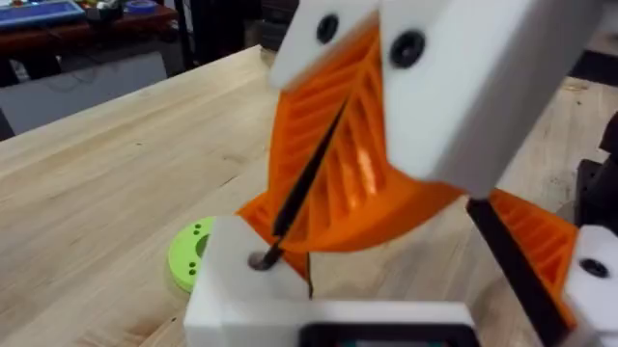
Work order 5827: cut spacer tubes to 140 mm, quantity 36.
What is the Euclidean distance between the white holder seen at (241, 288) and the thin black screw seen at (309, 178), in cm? 5.1 cm
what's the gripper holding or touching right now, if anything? Nothing that I can see.
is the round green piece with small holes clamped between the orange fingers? No, it's lying on the table.
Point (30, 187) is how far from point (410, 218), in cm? 48.5 cm
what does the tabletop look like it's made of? It looks like light-coloured wood.
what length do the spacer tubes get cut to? The spacer tubes get cut to 140 mm.
